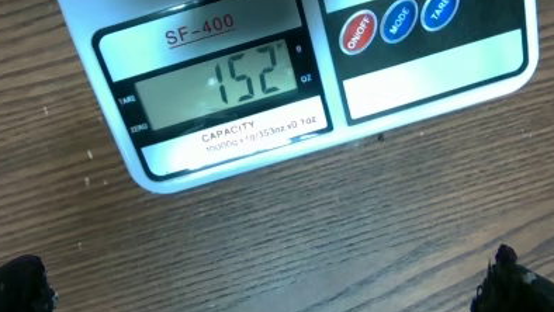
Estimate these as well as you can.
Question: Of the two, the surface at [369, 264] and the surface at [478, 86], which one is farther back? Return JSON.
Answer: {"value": "surface at [369, 264]"}

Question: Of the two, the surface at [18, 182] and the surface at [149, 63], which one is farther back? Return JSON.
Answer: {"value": "surface at [18, 182]"}

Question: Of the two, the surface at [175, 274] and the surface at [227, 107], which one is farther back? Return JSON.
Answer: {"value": "surface at [175, 274]"}

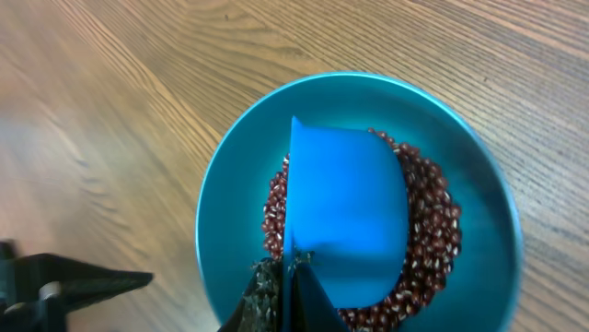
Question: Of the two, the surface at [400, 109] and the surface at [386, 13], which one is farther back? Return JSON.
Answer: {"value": "surface at [386, 13]"}

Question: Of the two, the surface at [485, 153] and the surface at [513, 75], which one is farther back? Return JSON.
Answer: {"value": "surface at [513, 75]"}

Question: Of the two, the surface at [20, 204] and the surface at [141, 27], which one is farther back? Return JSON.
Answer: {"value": "surface at [20, 204]"}

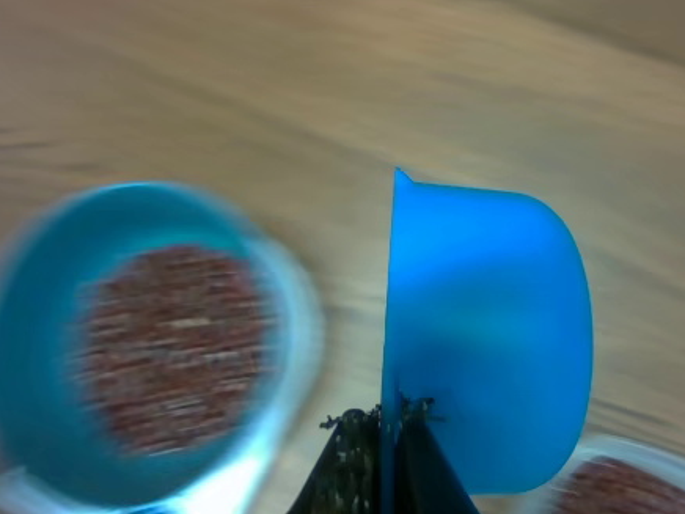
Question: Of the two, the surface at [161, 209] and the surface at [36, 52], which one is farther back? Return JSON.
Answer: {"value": "surface at [36, 52]"}

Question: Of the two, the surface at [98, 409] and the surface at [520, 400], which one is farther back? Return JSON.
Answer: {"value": "surface at [98, 409]"}

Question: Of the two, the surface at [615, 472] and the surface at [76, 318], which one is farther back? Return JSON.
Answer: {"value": "surface at [76, 318]"}

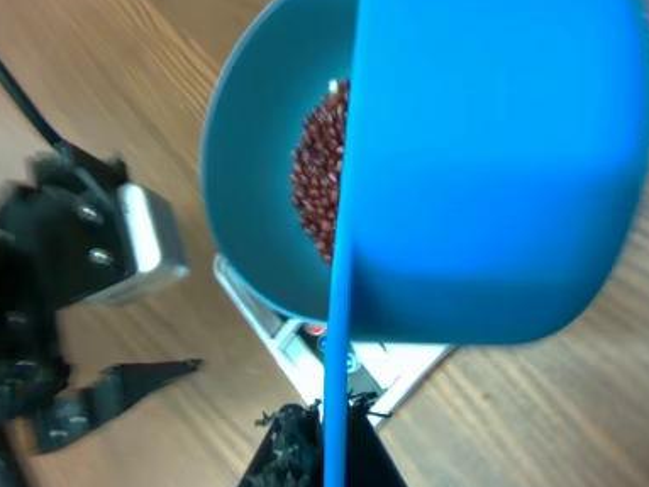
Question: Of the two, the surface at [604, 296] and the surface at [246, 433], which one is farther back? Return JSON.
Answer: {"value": "surface at [246, 433]"}

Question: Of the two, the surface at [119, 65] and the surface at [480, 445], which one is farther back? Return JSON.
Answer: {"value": "surface at [119, 65]"}

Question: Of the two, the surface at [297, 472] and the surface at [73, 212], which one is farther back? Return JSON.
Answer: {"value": "surface at [73, 212]"}

